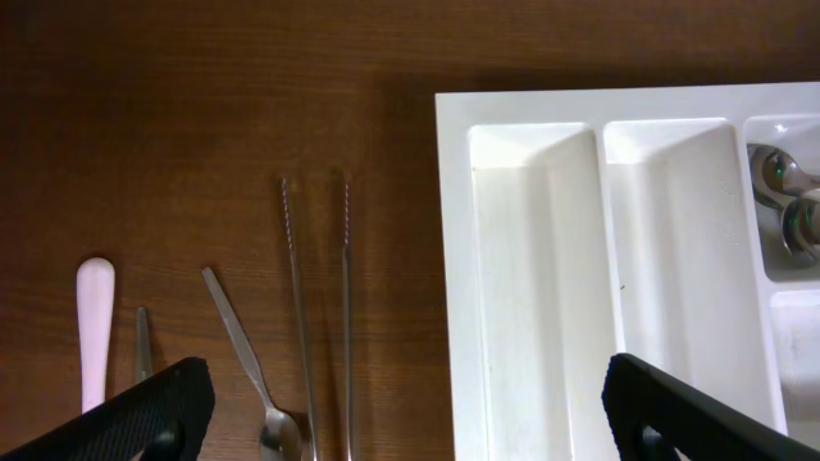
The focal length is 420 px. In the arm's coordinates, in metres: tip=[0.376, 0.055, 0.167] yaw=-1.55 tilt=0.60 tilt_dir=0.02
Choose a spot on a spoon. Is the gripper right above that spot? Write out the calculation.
Spoon: at (782, 181)
Where the gripper would land: (408, 322)
Gap right in the image ≈ 0.238 m
Gap up in the image ≈ 0.093 m
Image right, in the arm's axes = (cos(yaw), sin(yaw)) = (cos(-1.55), sin(-1.55)) = (0.021, -1.000)
Image up, in the arm's axes = (-sin(yaw), cos(yaw)) = (1.000, 0.021)
Move = gap right × image right + gap up × image up = 0.238 × (0.021, -1.000) + 0.093 × (1.000, 0.021) = (0.098, -0.236) m
Target = tip + move = (0.376, 0.055) + (0.098, -0.236) = (0.474, -0.181) m
Distance to move = √(0.098² + (-0.236)²) = 0.256 m
Lined up (within 0.02 m)? 0.256 ≥ 0.02, so no
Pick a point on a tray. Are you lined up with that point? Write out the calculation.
Tray: at (602, 266)
Where the gripper would land: (408, 322)
Gap right in the image ≈ 0.108 m
Gap up in the image ≈ 0.035 m
Image right, in the arm's axes = (cos(yaw), sin(yaw)) = (cos(-1.55), sin(-1.55)) = (0.021, -1.000)
Image up, in the arm's axes = (-sin(yaw), cos(yaw)) = (1.000, 0.021)
Move = gap right × image right + gap up × image up = 0.108 × (0.021, -1.000) + 0.035 × (1.000, 0.021) = (0.037, -0.107) m
Target = tip + move = (0.376, 0.055) + (0.037, -0.107) = (0.413, -0.052) m
Distance to move = √(0.037² + (-0.107)²) = 0.113 m
Lined up (within 0.02 m)? 0.113 ≥ 0.02, so no
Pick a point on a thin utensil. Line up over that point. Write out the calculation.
Thin utensil: at (286, 192)
Where the gripper would land: (408, 322)
Gap right in the image ≈ -0.082 m
Gap up in the image ≈ 0.084 m
Image right, in the arm's axes = (cos(yaw), sin(yaw)) = (cos(-1.55), sin(-1.55)) = (0.021, -1.000)
Image up, in the arm's axes = (-sin(yaw), cos(yaw)) = (1.000, 0.021)
Move = gap right × image right + gap up × image up = -0.082 × (0.021, -1.000) + 0.084 × (1.000, 0.021) = (0.082, 0.084) m
Target = tip + move = (0.376, 0.055) + (0.082, 0.084) = (0.458, 0.139) m
Distance to move = √(0.082² + 0.084²) = 0.117 m
Already lined up (within 0.02 m)? 0.117 ≥ 0.02, so no
